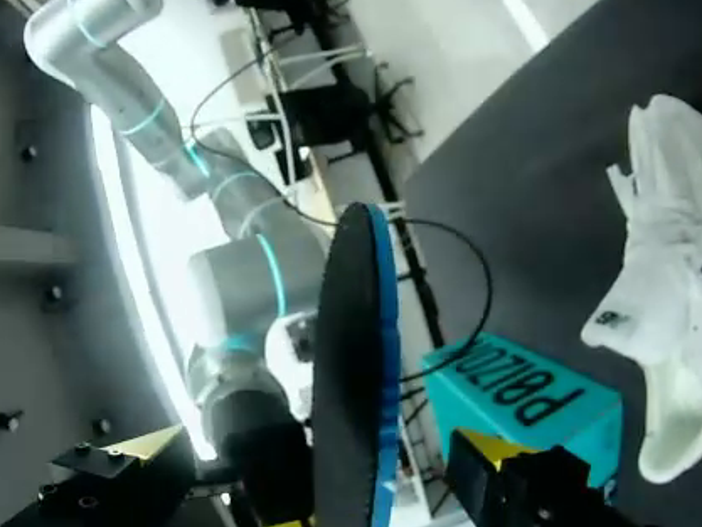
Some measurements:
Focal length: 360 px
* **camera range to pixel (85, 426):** 218 cm
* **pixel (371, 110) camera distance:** 228 cm
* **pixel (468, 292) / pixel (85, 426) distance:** 319 cm
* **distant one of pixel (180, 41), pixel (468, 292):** pixel (180, 41)
